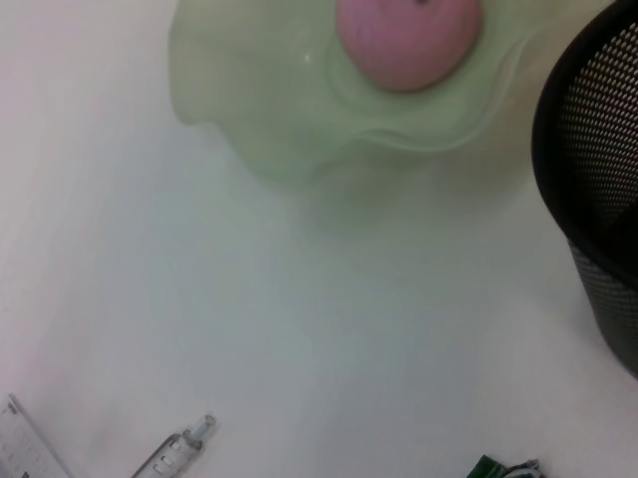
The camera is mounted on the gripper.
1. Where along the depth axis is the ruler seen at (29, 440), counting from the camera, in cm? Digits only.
31.3
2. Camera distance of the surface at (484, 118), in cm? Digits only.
26.2
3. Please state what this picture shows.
The picture shows a pale surface with a wavy-edged light green dish holding a rounded pink object, a black mesh container, and a few partly visible items along the lower edge.
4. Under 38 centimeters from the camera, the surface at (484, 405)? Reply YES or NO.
YES.
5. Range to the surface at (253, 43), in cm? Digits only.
31.7
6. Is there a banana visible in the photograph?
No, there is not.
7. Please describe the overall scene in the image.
Several items are arranged around the edges of a pale, smooth surface, leaving the middle empty. A translucent green dish with a rounded pink object is at the top, and a black mesh container is at the right. Along the bottom, parts of a ruler, a slender clear-and-silver object resembling a pen, and a small green item can be seen.
